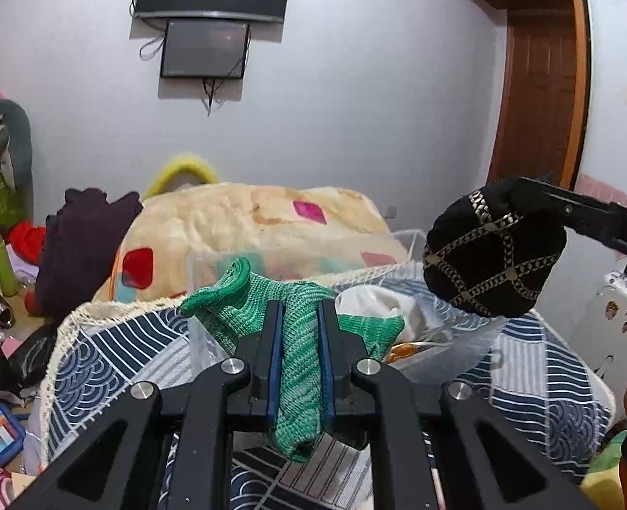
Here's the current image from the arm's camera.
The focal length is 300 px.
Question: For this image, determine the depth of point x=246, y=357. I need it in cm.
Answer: 8.8

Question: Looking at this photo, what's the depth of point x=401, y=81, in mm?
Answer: 1537

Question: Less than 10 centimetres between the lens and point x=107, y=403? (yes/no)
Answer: no

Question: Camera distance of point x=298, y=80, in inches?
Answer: 53.2

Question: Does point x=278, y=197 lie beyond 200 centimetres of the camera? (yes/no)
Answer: no

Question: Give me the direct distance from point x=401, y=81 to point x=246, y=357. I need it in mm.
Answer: 1891

